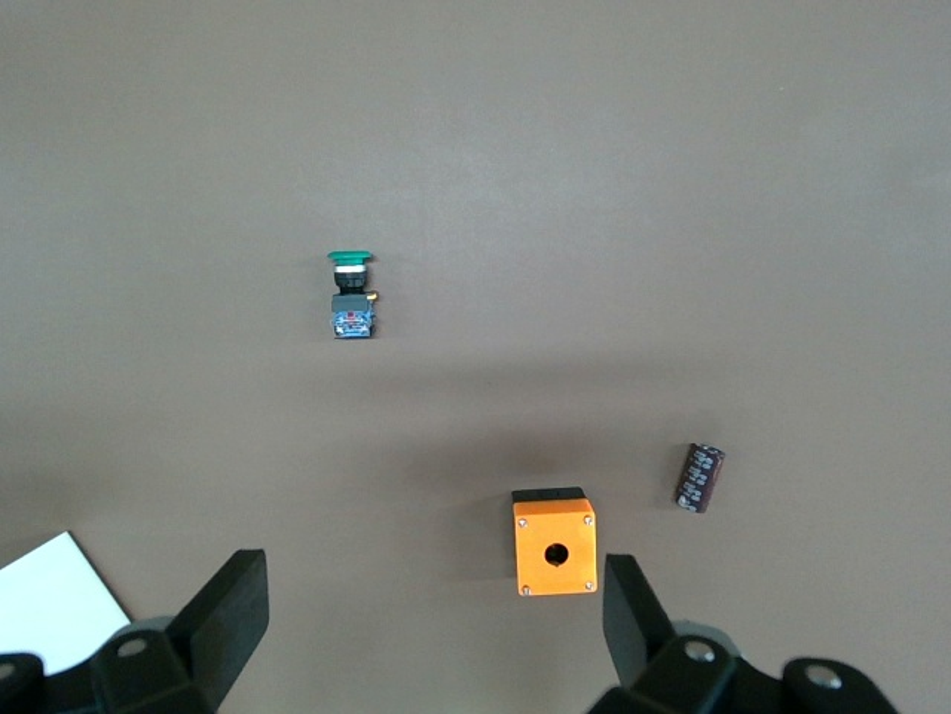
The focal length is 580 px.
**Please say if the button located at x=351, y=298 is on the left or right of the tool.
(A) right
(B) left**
B

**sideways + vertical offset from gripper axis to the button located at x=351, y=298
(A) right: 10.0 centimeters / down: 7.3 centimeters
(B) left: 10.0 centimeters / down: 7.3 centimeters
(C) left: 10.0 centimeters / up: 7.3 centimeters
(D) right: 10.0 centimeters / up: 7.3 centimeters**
C

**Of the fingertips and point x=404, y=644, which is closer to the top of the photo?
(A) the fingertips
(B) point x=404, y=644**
A

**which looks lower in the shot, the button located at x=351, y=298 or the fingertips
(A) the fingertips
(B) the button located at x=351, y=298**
A

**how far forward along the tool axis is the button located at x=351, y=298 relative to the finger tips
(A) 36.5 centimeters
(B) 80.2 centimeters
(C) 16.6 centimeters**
A

